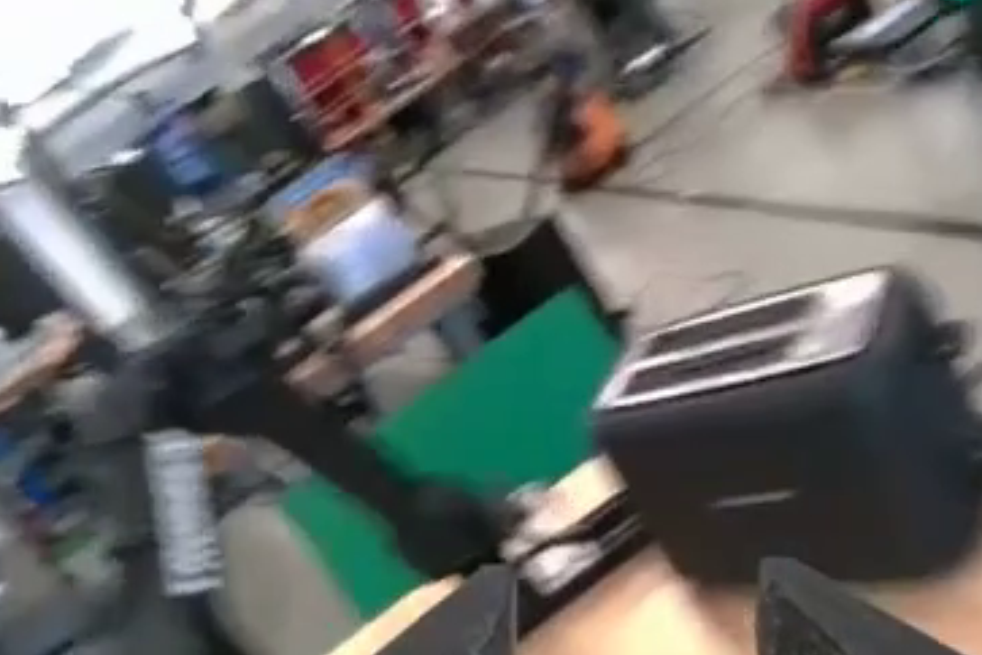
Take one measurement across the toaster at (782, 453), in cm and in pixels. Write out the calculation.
Real span ≈ 23.4 cm
Endpoints: (631, 497), (969, 400)
Span in the image = sqrt((969 - 631)^2 + (497 - 400)^2) = 352 px
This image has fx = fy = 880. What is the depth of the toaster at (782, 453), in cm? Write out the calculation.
Distance from the camera = focal length * real span / span in the image = 880 * 23.4 / 352 = 58.5 cm
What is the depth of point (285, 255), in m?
2.070
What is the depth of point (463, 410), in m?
1.950
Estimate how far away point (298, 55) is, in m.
4.840
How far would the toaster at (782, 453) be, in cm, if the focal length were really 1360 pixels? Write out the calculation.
Distance from the camera = focal length * real span / span in the image = 1360 * 23.4 / 352 = 90.4 cm
